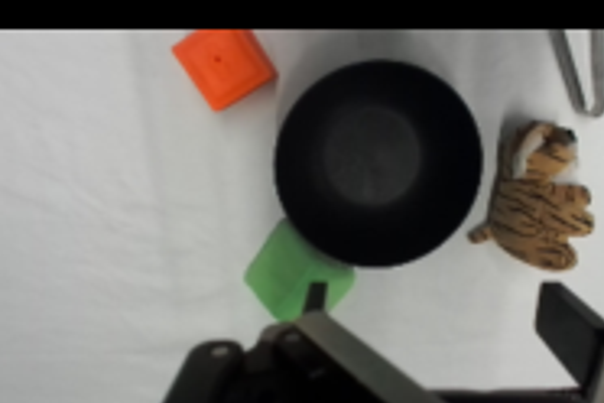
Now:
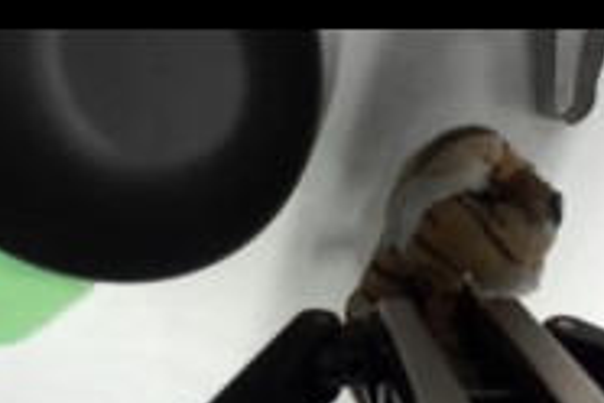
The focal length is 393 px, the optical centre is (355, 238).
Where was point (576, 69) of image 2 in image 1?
[590, 85]
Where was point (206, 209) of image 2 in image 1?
[417, 219]
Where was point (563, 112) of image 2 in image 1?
[590, 108]
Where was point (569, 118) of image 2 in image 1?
[595, 112]
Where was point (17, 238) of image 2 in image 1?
[349, 256]
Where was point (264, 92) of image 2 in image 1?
[430, 152]
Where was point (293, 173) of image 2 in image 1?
[472, 189]
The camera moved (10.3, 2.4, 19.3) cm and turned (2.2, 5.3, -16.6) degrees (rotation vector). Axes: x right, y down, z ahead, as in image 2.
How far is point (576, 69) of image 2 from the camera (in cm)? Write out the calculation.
In image 1: (590, 85)
Lens distortion: small
With the camera's turn undone = (590, 85) rotated by (-2.2, -5.3, 16.6) degrees = (570, 173)
Disparity in y = 173 - 69 = 104 px
Pixels from centre = 173 - 238 = -65 px
Depth = (focal length · move down - pixels from centre · move ahead) / disparity = (393 · 2.4 - (-65) · 19.3) / 104 = (943.2 - (-1254.5)) / 104 = 2197.7 / 104 = 21.1 cm
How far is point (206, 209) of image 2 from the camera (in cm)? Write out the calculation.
In image 1: (417, 219)
Lens distortion: small
With the camera's turn undone = (417, 219) rotated by (-2.2, -5.3, 16.6) degrees = (381, 247)
Disparity in x = 381 - 206 = 175 px
Pixels from centre = 381 - 355 = 26 px
Depth = (focal length · move right - pixels from centre · move ahead) / disparity = (393 · 10.3 - 26 · 19.3) / 175 = (4047.9 - 501.8) / 175 = 3546.1 / 175 = 20.3 cm
